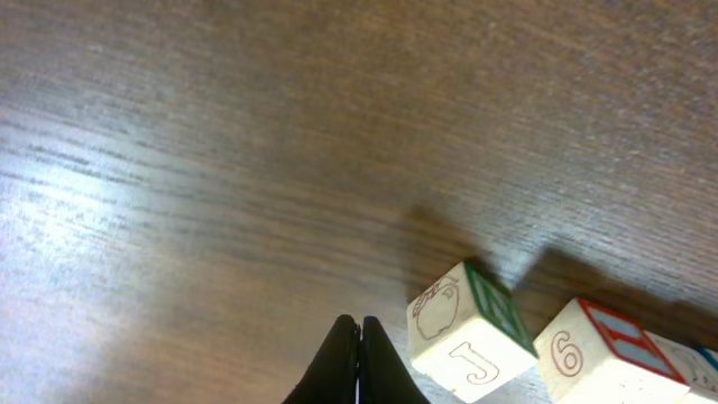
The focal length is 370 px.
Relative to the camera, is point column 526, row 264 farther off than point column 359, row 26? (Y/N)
Y
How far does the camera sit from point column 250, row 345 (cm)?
about 16.4 cm
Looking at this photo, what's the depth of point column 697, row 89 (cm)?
about 10.6 cm
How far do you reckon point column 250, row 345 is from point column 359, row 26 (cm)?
about 13.9 cm
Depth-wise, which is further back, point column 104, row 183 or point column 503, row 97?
point column 104, row 183
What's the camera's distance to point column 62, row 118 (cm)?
about 12.4 cm
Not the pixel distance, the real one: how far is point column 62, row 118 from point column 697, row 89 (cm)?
about 20.2 cm
